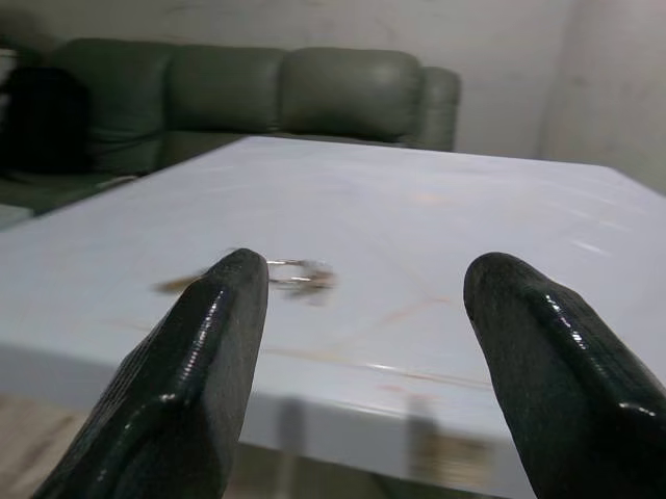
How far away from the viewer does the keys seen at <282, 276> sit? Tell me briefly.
It's roughly 322 mm from the lens.
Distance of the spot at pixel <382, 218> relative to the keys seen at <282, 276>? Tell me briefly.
Approximately 182 mm.
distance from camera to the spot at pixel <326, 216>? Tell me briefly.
I'd say 465 mm.
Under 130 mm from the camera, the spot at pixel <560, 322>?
Yes.
